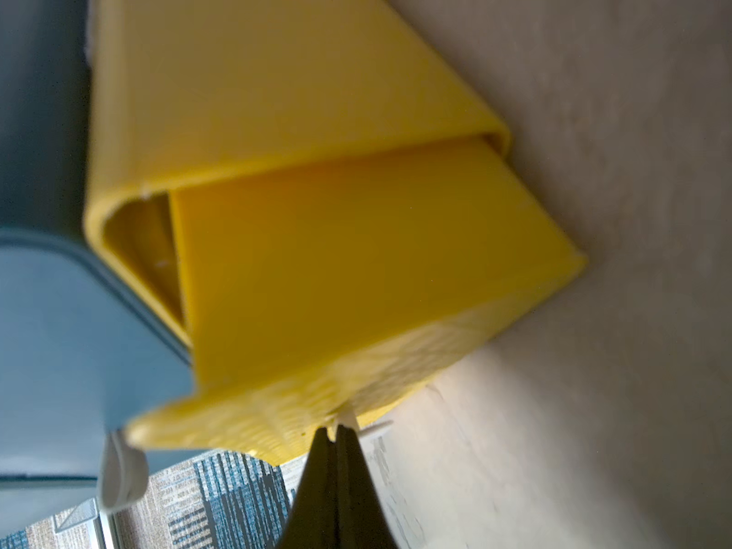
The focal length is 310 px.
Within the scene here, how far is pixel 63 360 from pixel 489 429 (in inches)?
4.39

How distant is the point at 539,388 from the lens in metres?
0.078

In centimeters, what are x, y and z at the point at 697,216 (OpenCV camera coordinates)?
(4.4, -0.7, 4.6)

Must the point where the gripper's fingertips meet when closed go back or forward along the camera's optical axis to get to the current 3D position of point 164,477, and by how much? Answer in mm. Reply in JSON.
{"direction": "forward", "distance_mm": 423}

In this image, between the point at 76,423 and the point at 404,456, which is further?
the point at 404,456

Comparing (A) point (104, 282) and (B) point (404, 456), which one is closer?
(A) point (104, 282)

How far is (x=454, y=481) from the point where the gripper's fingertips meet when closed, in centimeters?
6.6

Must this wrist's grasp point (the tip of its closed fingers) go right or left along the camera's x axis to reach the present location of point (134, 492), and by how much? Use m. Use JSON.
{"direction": "left", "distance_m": 0.068}

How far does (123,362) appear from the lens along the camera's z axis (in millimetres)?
64

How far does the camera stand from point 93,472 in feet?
0.394

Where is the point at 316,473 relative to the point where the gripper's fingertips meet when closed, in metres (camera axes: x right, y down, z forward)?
(-0.003, -0.005, -0.022)

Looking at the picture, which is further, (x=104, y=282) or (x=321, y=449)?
(x=321, y=449)

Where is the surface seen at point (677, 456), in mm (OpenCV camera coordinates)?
(50, 27, 56)

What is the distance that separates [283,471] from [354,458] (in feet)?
2.013

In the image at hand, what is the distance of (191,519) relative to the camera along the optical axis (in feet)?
1.730

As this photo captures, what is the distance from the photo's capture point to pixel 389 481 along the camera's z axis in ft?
0.764

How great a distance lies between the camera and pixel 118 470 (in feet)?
0.302

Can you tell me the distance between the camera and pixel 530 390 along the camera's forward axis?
81 mm

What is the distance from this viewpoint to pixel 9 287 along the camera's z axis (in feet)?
0.126

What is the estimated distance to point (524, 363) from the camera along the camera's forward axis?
3.16 inches

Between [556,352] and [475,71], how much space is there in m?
0.060

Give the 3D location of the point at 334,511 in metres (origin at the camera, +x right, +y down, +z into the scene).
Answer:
(-0.007, 0.047, 0.065)

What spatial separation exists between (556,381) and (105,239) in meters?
0.089

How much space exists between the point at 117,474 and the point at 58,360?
0.061m

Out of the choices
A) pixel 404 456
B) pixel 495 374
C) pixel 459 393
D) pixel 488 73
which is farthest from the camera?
pixel 404 456

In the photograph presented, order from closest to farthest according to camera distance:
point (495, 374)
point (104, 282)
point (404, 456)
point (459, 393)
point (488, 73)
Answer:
point (104, 282) < point (488, 73) < point (495, 374) < point (459, 393) < point (404, 456)

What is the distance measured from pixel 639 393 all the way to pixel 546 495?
44 mm
